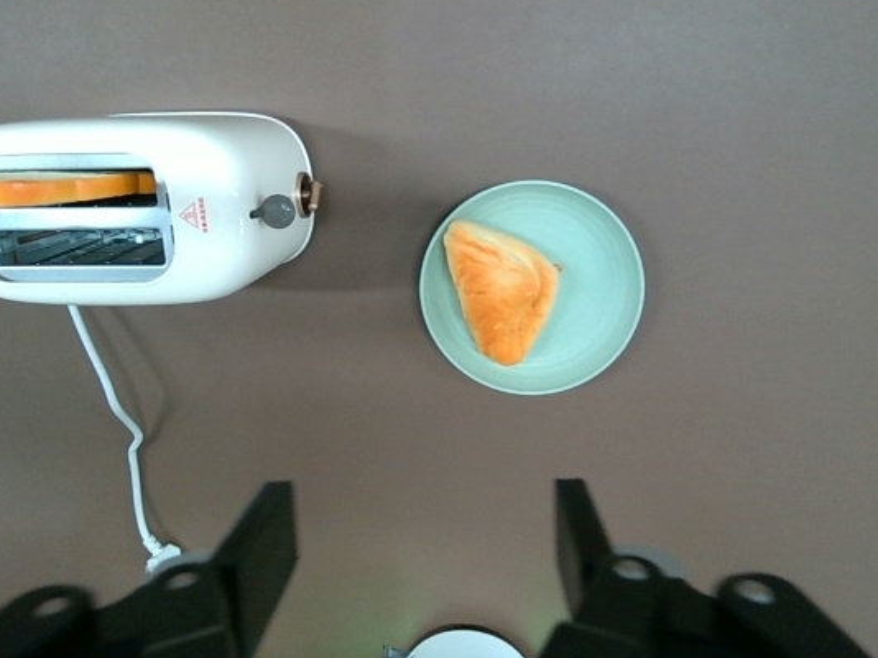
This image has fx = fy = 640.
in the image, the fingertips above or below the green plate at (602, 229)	below
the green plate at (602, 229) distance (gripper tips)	433mm
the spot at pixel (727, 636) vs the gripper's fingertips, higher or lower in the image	lower
